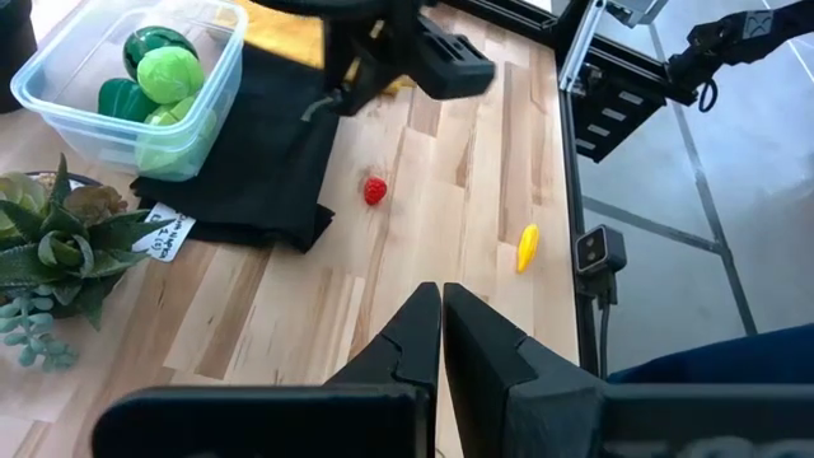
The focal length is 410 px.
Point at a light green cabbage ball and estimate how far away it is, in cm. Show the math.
Pixel: (171, 71)
Edges: (139, 84), (199, 64)
Apparent size = sqrt((199 - 139)**2 + (84 - 64)**2) = 63 px
Actual size ~ 5.1 cm
Depth = focal length * actual size / apparent size = 410 * 5.1 / 63 = 33.2 cm
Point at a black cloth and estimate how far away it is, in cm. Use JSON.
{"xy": [249, 196], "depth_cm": 37.3}
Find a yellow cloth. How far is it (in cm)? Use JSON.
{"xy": [286, 33], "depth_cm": 49.1}
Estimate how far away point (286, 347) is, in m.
0.334
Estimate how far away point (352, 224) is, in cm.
40.8
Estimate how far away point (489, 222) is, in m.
0.464
